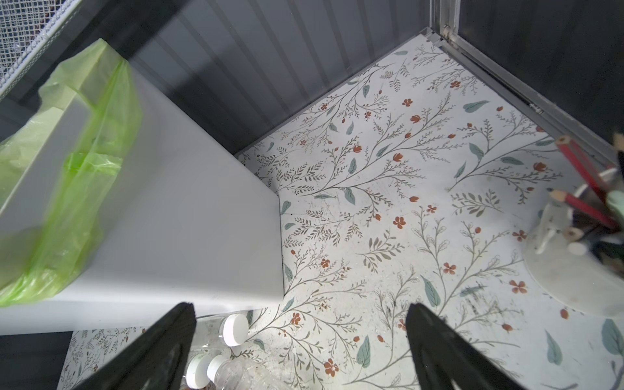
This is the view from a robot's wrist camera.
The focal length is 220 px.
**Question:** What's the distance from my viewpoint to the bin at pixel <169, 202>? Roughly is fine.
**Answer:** 21 centimetres

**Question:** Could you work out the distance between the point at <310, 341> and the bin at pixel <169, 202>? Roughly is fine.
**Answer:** 26 centimetres

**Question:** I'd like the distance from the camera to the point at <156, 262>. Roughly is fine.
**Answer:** 19 centimetres

